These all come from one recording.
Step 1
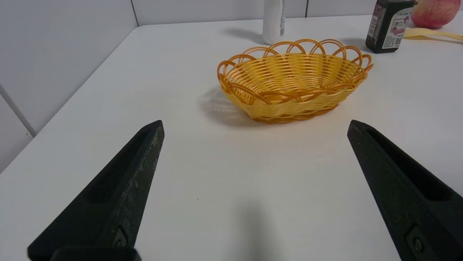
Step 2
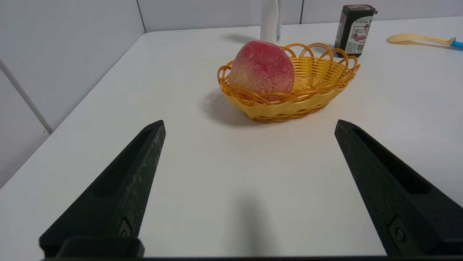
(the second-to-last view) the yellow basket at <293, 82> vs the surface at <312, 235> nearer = surface at <312, 235>
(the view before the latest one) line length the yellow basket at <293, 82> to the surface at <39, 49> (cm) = 33.0
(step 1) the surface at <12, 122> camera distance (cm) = 28.3
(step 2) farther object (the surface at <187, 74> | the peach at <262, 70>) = surface at <187, 74>
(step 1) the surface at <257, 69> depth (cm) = 32.1
